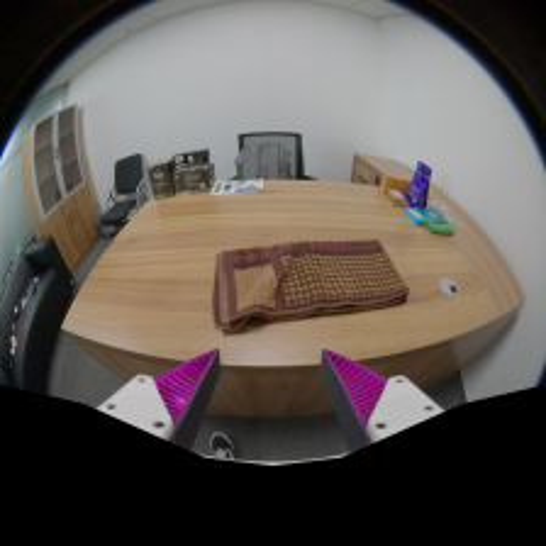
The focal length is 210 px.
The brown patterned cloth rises 1.3 inches from the work surface.
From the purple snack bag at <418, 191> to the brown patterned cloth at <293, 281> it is 26.0 inches.
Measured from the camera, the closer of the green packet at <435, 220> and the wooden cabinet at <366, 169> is the green packet.
